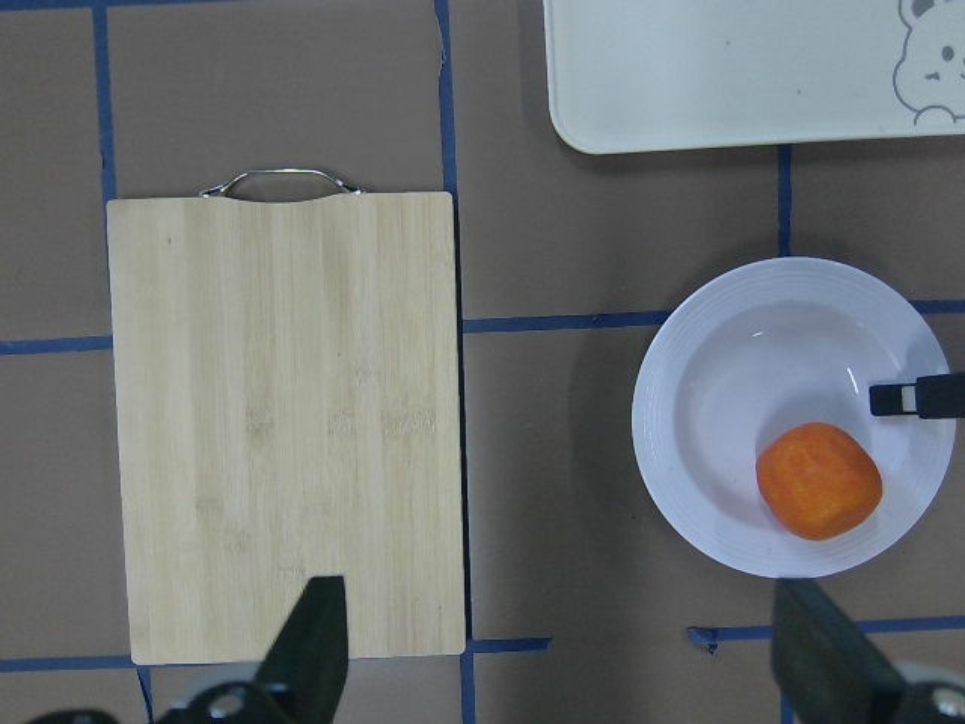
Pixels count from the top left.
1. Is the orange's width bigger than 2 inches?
Yep.
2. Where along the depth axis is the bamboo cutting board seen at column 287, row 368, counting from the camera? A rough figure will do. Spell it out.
Nineteen inches.
